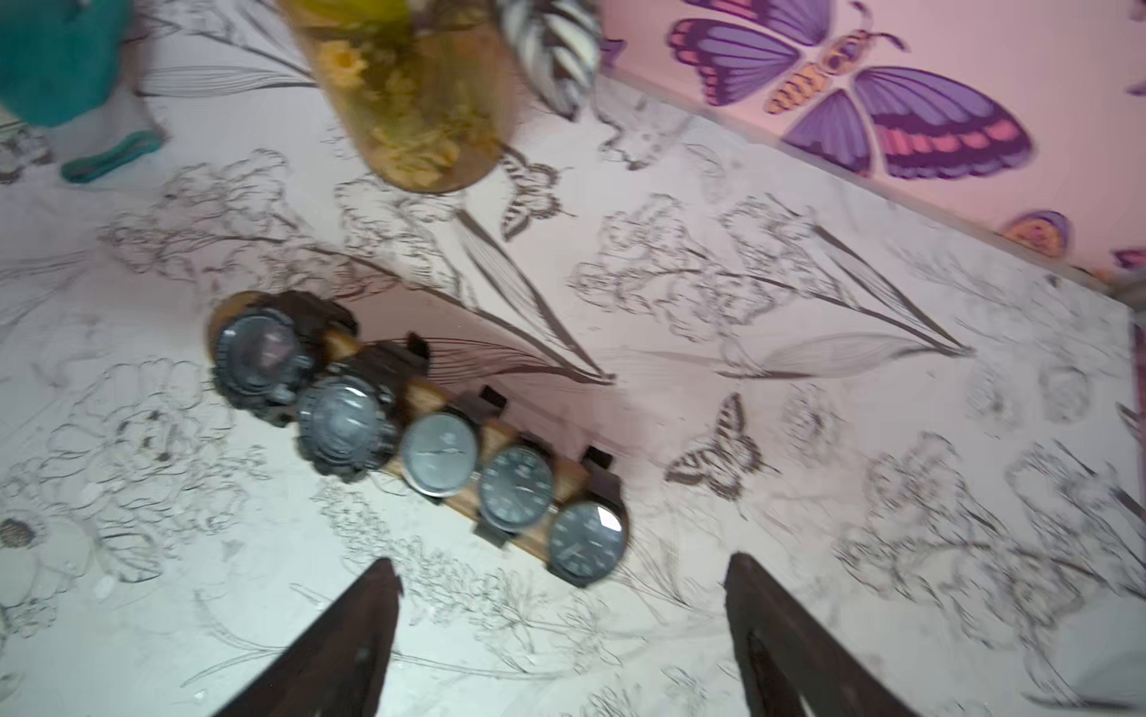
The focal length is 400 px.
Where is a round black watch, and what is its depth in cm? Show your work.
Pixel: (268, 354)
Endpoints: (234, 315), (313, 376)
Size in the image = √((313 − 234)² + (376 − 315)²) = 100 px
True size ≈ 4.9 cm
Depth = focal length × true size / size in the image = 400 × 4.9 / 100 = 19.6 cm
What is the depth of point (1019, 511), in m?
0.330
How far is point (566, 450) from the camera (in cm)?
30.4
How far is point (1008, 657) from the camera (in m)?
0.297
